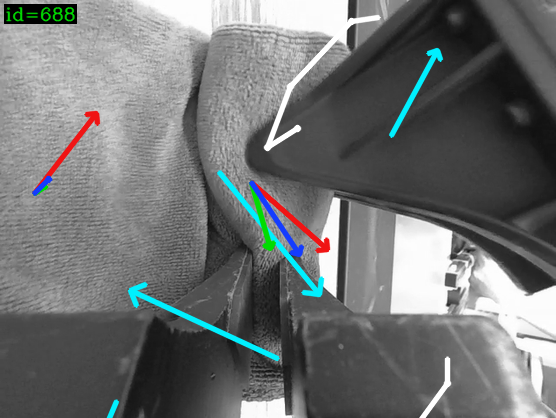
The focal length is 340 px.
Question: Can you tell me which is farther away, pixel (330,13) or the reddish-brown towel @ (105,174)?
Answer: Pixel (330,13).

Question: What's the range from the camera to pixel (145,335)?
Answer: About 1.5 inches.

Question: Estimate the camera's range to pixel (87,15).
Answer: About 4.1 inches.

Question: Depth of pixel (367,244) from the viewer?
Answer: About 12.9 inches.

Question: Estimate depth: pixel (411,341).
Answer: About 1.3 inches.

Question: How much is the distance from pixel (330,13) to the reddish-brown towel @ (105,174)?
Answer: About 7.8 inches.

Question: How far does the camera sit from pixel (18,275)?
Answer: About 3.7 inches.

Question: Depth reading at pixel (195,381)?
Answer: About 2.2 inches.

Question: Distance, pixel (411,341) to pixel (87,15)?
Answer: About 5.0 inches.

